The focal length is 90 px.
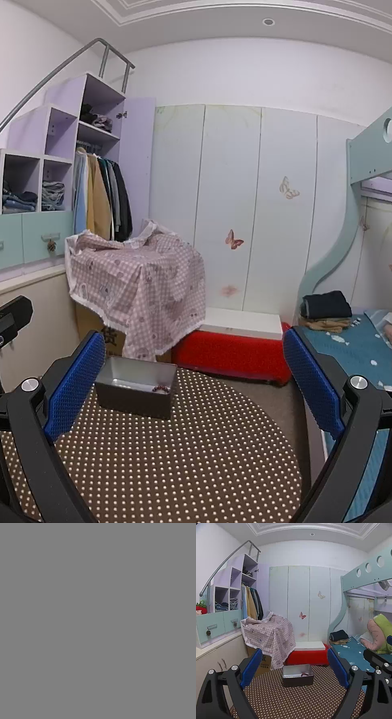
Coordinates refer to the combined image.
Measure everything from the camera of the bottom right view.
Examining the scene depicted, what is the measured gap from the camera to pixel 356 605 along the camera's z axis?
1.587 meters

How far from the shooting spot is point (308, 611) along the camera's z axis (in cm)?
170.9

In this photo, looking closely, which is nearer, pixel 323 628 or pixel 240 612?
pixel 240 612

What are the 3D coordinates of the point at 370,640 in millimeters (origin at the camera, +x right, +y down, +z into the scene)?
(1256, 309, 1124)

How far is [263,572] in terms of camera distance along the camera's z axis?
5.113ft

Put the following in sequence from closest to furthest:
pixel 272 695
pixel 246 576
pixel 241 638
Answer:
pixel 272 695 < pixel 241 638 < pixel 246 576

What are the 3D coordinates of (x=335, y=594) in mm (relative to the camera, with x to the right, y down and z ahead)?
(796, -523, 1606)

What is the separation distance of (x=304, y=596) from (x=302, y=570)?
52.9 cm

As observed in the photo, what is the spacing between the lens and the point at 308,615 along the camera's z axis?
1.724m

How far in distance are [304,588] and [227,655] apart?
1.586 metres

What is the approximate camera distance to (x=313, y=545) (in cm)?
147.8

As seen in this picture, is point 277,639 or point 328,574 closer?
point 277,639

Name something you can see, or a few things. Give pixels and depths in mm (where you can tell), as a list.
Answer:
- red bench [307, 656]: 1456 mm
- pink checked cloth [270, 634]: 996 mm
- dark red beaded bracelet [305, 674]
- round table [298, 701]: 277 mm
- grey metal tin [297, 675]
- blue sheet [352, 652]: 1113 mm

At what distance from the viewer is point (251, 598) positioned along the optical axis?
1295mm

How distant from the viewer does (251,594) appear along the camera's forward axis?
1344 millimetres

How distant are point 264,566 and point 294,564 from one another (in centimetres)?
56.7

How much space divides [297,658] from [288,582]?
137.4 cm
